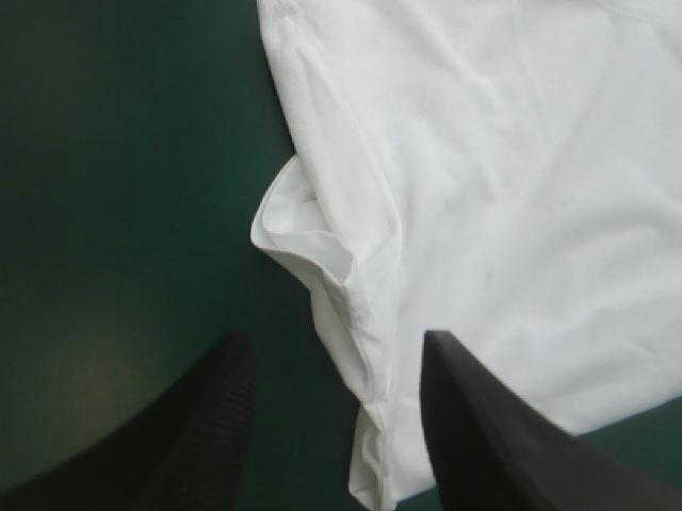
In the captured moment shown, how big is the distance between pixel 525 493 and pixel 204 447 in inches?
1.83

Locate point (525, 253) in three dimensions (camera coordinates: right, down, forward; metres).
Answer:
(0.104, 0.014, 0.291)

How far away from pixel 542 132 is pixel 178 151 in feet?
0.677

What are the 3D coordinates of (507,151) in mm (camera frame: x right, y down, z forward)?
(97, -44, 300)

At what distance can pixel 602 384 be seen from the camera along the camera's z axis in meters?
0.282

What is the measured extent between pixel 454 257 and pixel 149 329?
16.8 cm

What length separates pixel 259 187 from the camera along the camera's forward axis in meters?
0.294

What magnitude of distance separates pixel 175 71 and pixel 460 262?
0.637 ft

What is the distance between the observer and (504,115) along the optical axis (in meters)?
0.304

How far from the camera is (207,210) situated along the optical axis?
29.1 centimetres

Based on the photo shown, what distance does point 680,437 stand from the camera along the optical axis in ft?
0.916

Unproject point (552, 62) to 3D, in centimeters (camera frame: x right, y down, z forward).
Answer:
(12.6, -9.8, 31.0)

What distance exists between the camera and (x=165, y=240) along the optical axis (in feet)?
0.943

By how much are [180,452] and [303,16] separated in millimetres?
285

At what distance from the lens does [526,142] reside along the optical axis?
0.301 m

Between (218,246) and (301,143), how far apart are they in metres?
0.073

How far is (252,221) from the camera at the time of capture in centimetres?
29.0

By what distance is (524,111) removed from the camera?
0.998 feet
